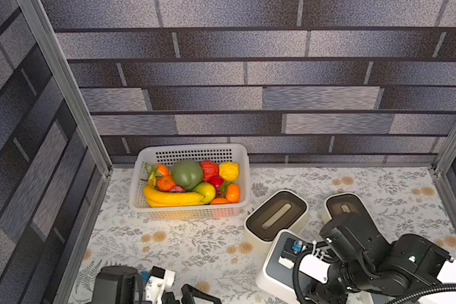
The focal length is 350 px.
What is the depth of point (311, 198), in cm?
114.8
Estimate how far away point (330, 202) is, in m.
1.046
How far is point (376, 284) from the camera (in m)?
0.508
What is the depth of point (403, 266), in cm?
46.9
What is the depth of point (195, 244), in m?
1.036
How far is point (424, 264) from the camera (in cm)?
46.9
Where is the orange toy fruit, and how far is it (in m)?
(233, 192), 1.085 m
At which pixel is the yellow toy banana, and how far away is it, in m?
(155, 198), 1.020 m
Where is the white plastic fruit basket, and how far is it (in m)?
(170, 180), 1.100 m
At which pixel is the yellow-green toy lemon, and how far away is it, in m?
(206, 188), 1.061 m
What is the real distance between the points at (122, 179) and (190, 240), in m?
0.364
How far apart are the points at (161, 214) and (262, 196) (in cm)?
32.7
